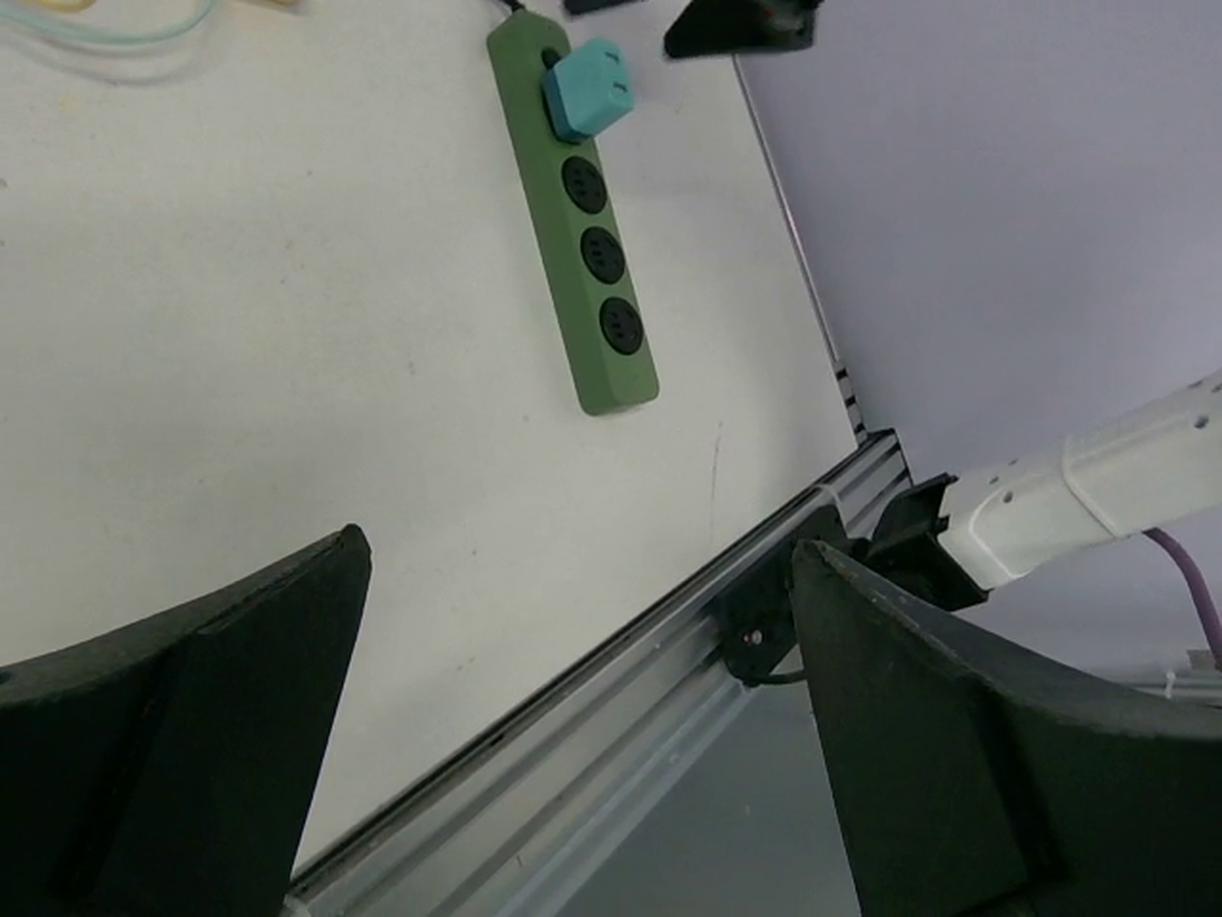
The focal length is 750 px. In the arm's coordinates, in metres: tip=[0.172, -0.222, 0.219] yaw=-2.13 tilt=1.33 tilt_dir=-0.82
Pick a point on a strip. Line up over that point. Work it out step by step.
Strip: pixel (608, 344)
Spot straight below the gripper: (202, 627)
Error right in the image ≈ 0.183 m
Error up in the image ≈ 0.181 m
Image right, in the arm's axes = (cos(yaw), sin(yaw)) = (cos(-2.13), sin(-2.13)) = (-0.531, -0.848)
Image up, in the arm's axes = (-sin(yaw), cos(yaw)) = (0.848, -0.531)
Move = error right · image right + error up · image up = 0.183 · (-0.531, -0.848) + 0.181 · (0.848, -0.531) = (0.056, -0.251) m
New position = tip + move = (0.172, -0.222) + (0.056, -0.251) = (0.228, -0.473) m
Distance to move = √(0.056² + (-0.251)²) = 0.257 m
Lined up before the move (within 0.02 m)? 0.257 ≥ 0.02, so no
